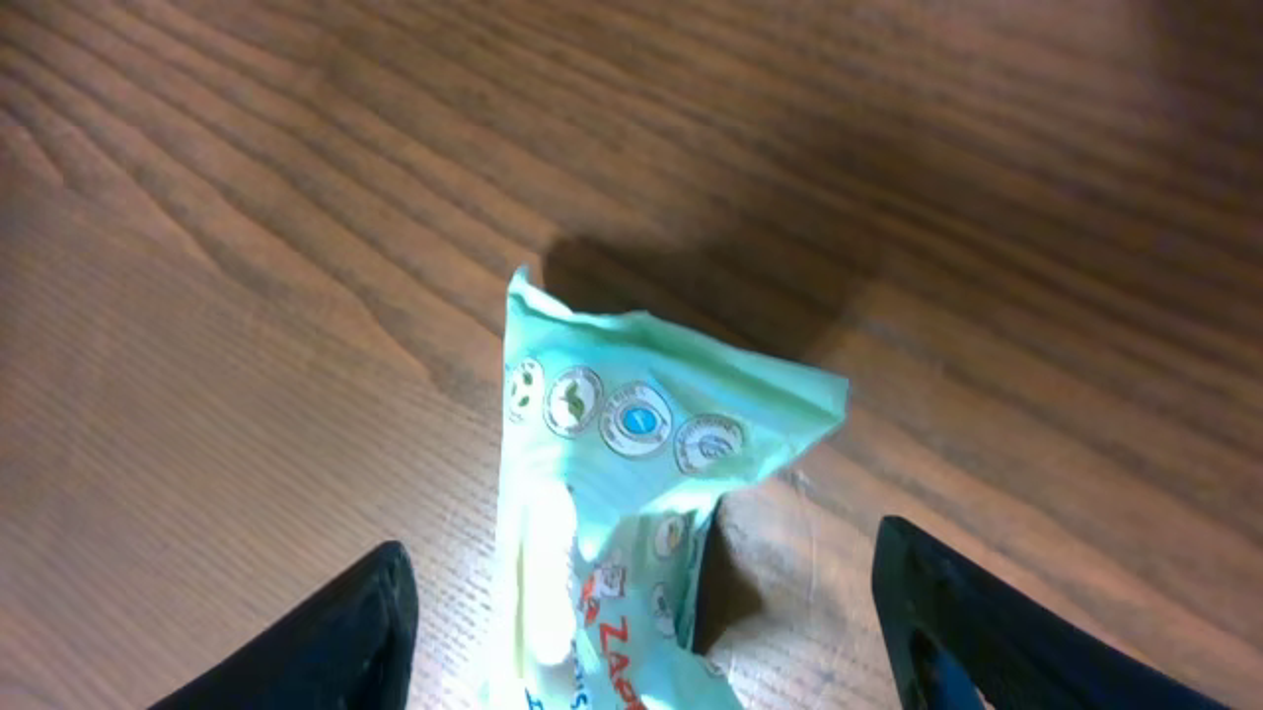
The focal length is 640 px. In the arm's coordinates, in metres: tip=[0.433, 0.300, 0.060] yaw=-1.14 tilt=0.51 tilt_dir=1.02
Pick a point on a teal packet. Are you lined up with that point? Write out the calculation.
Teal packet: pixel (660, 417)
Spot straight below the gripper: (696, 501)
Error right in the image ≈ -0.002 m
Error up in the image ≈ 0.023 m
Image right, in the arm's axes = (cos(yaw), sin(yaw)) = (cos(-1.14), sin(-1.14)) = (0.418, -0.909)
Image up, in the arm's axes = (-sin(yaw), cos(yaw)) = (0.909, 0.418)
Move = error right × image right + error up × image up = -0.002 × (0.418, -0.909) + 0.023 × (0.909, 0.418) = (0.020, 0.011) m
New position = tip + move = (0.433, 0.300) + (0.020, 0.011) = (0.453, 0.311) m
Distance to move = √(0.020² + 0.011²) = 0.023 m
Lined up (within 0.02 m)? 0.023 ≥ 0.02, so no
